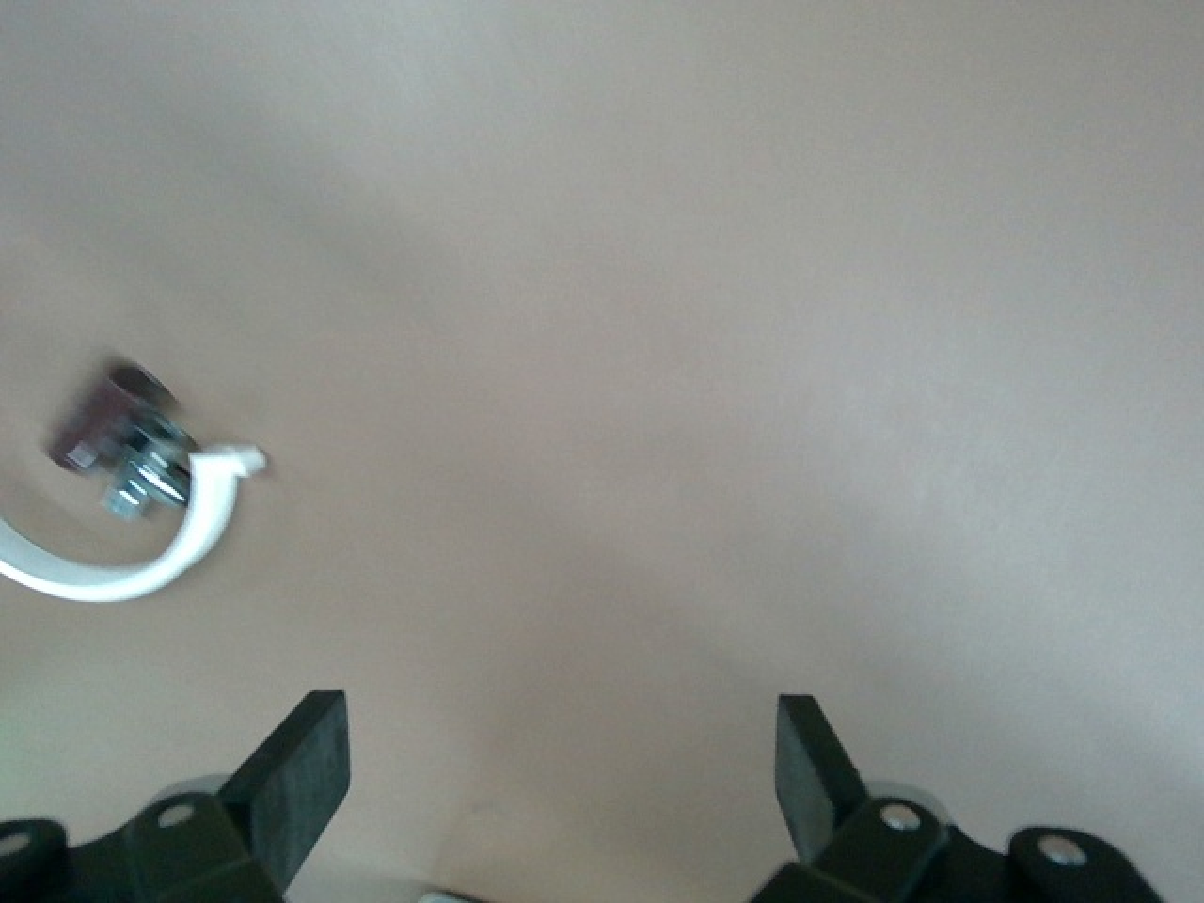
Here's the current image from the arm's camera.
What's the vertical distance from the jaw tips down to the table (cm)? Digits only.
25.5
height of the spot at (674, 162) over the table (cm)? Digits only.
0.0
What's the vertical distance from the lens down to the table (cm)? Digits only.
39.4
